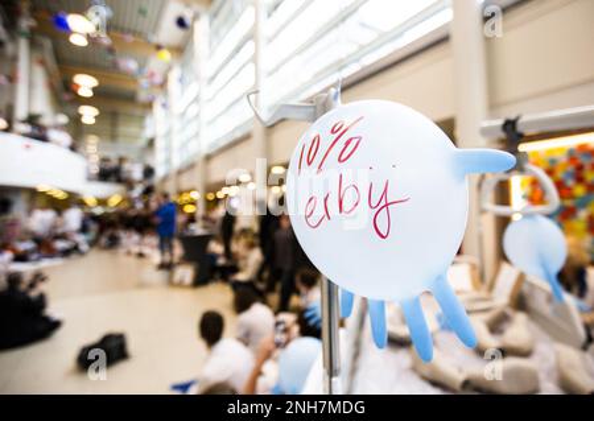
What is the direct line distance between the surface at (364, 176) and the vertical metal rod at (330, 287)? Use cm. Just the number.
19.4
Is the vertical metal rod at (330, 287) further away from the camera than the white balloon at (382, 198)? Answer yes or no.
yes
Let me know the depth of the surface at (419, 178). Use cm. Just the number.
35.4
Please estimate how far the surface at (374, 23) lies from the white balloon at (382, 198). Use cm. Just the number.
33.9
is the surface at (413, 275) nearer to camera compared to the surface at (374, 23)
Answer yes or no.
yes
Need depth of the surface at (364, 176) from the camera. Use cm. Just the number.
37.2
